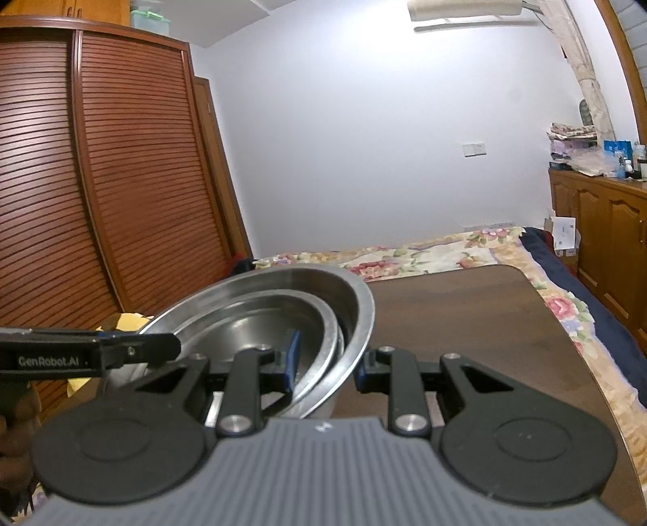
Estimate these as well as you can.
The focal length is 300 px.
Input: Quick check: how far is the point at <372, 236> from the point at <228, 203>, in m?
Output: 1.216 metres
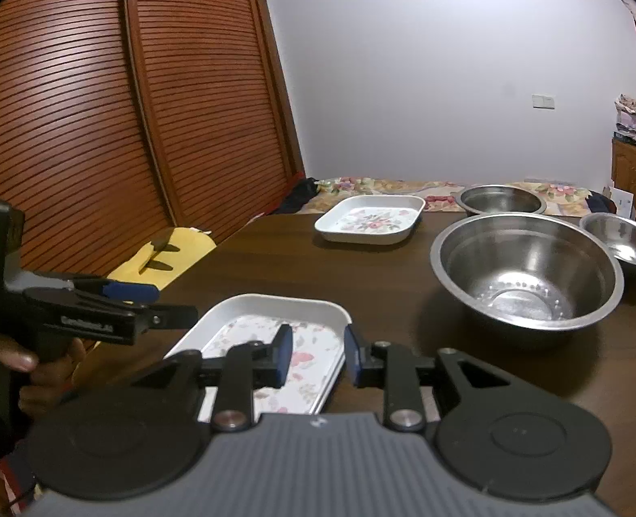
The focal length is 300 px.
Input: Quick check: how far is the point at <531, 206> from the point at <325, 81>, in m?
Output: 2.204 metres
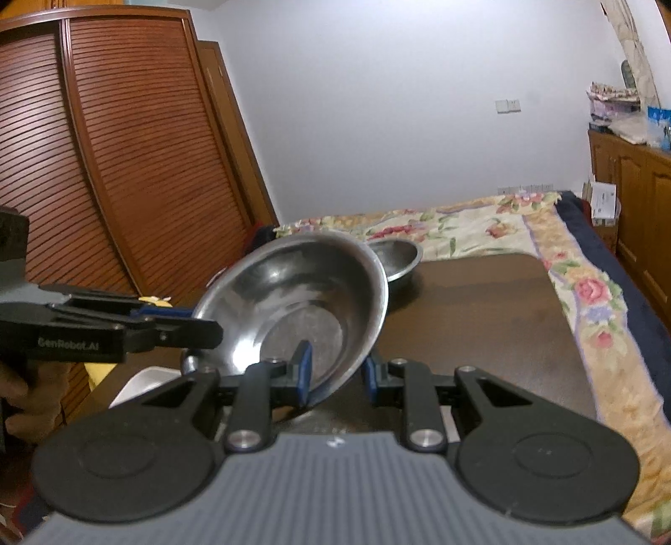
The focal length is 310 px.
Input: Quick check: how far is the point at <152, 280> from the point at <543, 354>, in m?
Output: 1.165 metres
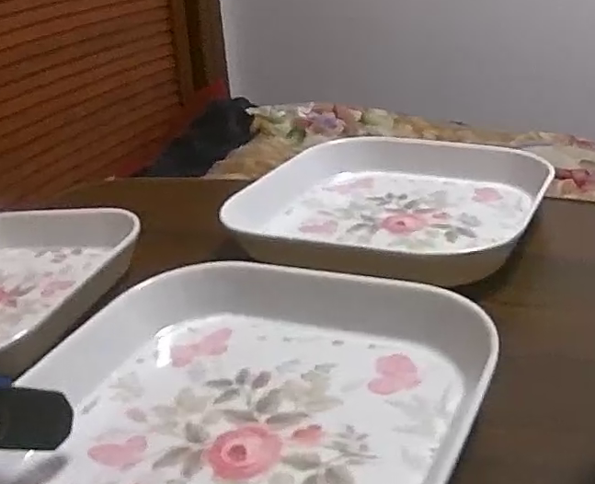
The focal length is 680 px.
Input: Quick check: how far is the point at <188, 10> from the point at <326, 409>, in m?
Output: 1.291 metres
